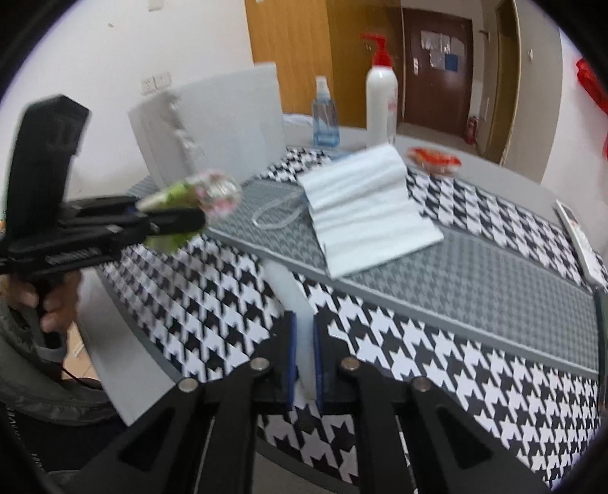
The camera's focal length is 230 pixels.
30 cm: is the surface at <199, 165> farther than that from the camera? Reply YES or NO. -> NO.
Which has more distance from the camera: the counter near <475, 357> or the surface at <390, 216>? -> surface at <390, 216>
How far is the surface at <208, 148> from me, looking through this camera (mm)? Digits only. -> 231
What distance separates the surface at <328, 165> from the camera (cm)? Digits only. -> 22.6
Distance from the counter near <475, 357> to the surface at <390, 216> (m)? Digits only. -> 0.153
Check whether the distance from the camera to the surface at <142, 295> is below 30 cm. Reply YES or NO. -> YES.
